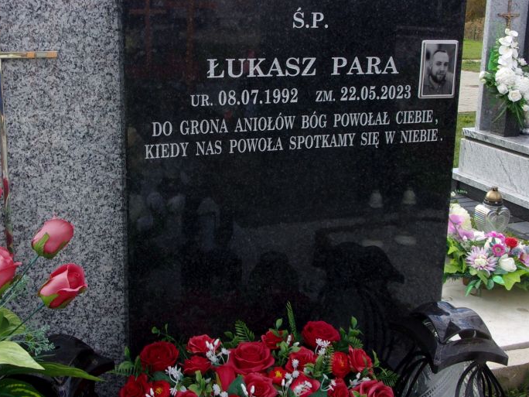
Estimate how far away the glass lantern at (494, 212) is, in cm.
348.5
